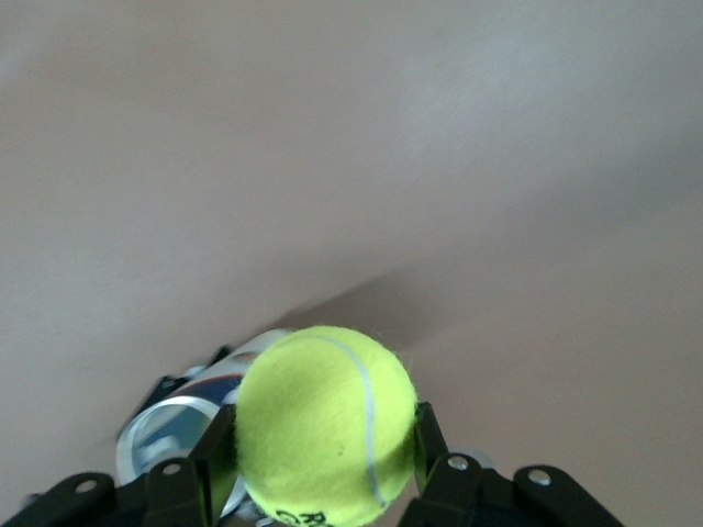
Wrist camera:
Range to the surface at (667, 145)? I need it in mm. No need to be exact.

394

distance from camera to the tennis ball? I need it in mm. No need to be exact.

131

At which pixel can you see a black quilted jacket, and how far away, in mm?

Not in the image.

